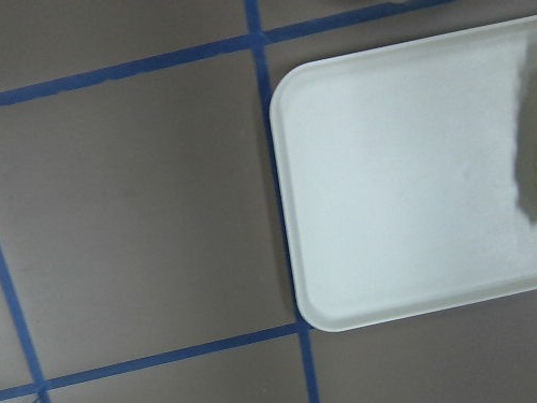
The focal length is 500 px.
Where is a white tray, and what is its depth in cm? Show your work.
Position in the image: (406, 144)
Endpoints: (394, 45), (448, 307)
Span in the image = sqrt((448 - 394)^2 + (307 - 45)^2) = 268 px
Actual span: about 22.7 cm
Distance = focal length * actual span / span in the image = 500 * 22.7 / 268 = 42.4 cm
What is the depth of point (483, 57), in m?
0.387
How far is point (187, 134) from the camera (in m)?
0.393
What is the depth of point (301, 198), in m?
0.411
